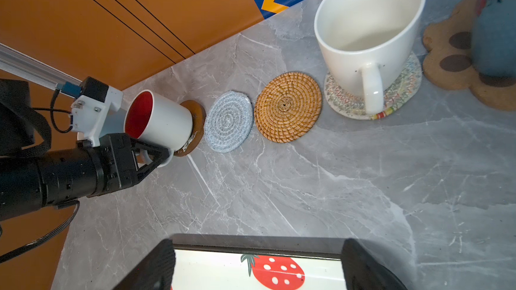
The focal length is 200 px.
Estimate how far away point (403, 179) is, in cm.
20.6
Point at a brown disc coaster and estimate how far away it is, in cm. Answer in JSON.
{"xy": [198, 124], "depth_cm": 37.2}
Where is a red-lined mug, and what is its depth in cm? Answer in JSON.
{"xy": [162, 124], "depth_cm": 32.1}
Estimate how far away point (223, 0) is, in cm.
38.8
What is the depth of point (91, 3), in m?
0.396
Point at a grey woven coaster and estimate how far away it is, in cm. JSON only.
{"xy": [228, 121], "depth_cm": 34.6}
